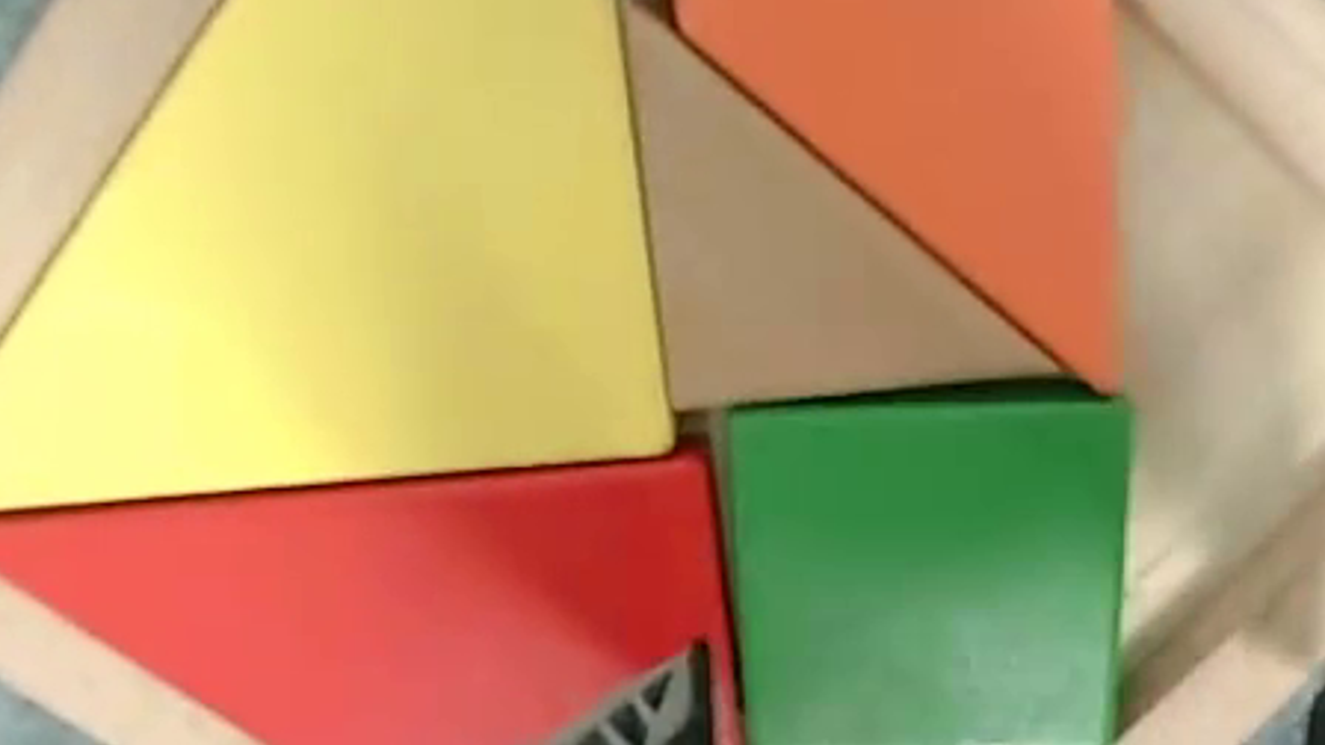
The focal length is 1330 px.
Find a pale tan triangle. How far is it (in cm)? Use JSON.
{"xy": [791, 264], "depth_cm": 11.5}
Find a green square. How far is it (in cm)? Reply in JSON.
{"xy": [927, 575], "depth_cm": 12.3}
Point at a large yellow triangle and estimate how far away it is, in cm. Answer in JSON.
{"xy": [359, 190], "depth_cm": 11.1}
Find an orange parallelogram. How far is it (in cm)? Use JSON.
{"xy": [906, 45], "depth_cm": 10.9}
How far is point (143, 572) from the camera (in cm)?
12.3
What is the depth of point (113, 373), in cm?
11.7
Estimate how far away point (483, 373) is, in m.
0.12
